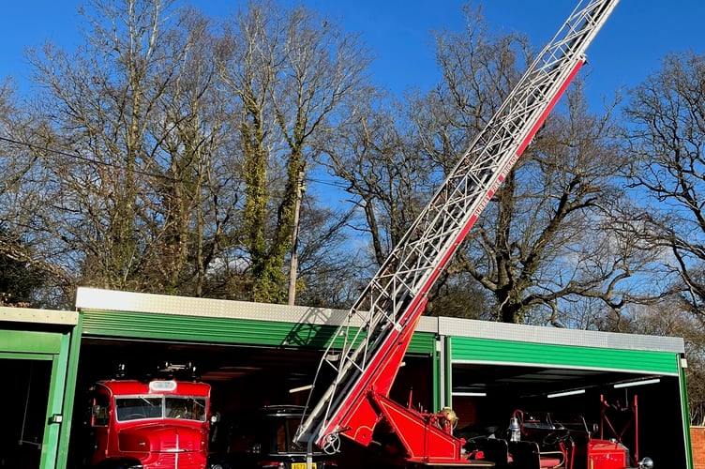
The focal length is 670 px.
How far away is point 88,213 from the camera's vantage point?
80.9 ft

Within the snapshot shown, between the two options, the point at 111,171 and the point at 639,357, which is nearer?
the point at 639,357

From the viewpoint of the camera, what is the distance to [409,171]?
31.7 m

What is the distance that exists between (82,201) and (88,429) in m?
13.6

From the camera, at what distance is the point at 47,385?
526 inches

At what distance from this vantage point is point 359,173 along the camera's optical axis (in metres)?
32.7

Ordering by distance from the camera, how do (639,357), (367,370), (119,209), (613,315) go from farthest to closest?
(613,315)
(119,209)
(639,357)
(367,370)

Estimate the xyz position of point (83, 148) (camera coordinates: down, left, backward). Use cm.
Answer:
(-338, 1057, -2653)

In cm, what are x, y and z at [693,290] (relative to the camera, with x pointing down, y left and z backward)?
(246, -1505, -2977)

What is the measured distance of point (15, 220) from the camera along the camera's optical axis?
25188 millimetres

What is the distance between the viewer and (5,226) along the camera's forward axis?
2547 centimetres

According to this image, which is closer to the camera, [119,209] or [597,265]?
[119,209]

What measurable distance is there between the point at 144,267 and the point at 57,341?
44.5 ft

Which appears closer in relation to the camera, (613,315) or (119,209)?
(119,209)

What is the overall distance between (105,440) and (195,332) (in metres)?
2.57

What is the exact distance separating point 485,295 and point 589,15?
23981 mm

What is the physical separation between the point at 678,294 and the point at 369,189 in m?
15.0

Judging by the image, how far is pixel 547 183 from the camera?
96.3 feet

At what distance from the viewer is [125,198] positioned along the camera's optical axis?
25.3m

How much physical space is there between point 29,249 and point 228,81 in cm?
1191

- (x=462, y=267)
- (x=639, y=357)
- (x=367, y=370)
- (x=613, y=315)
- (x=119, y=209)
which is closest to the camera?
(x=367, y=370)

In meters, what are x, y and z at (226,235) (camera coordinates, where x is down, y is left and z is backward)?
(0.06, 5.75, -30.77)

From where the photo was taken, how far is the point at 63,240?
25.2m
